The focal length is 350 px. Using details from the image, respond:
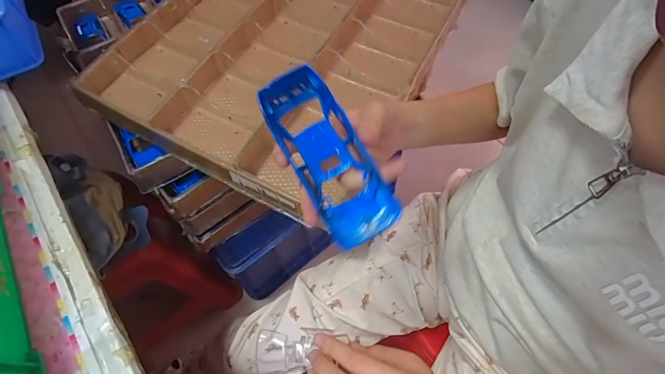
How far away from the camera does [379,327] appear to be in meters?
0.522

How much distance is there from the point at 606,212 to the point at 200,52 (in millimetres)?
595

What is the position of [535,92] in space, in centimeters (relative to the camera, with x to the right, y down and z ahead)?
(19.4, -9.0, 33.1)

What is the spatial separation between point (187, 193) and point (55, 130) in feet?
4.462

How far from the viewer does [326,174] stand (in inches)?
10.87

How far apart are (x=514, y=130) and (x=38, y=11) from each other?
153.6cm

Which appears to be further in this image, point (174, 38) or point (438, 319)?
point (174, 38)

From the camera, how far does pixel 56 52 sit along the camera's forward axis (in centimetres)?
132.2

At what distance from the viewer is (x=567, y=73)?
24.4 cm

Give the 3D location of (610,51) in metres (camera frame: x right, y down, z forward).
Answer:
(0.166, -0.081, 0.206)

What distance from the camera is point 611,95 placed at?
8.20 inches

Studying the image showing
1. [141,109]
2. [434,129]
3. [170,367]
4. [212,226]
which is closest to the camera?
[434,129]

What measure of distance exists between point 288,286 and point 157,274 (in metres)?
0.426

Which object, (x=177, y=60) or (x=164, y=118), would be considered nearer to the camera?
(x=164, y=118)

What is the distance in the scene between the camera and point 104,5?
2.244 feet

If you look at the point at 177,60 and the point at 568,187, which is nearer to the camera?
the point at 568,187

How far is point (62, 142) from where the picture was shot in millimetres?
1530

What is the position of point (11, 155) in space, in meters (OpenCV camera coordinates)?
(-0.381, -0.037, 0.410)

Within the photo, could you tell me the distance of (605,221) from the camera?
248 mm

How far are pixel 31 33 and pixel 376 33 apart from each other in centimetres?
52.4

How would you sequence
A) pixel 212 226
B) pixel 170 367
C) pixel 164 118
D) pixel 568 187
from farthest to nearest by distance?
pixel 170 367, pixel 212 226, pixel 164 118, pixel 568 187

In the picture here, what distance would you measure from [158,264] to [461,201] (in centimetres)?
62.1

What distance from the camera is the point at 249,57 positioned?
591 mm
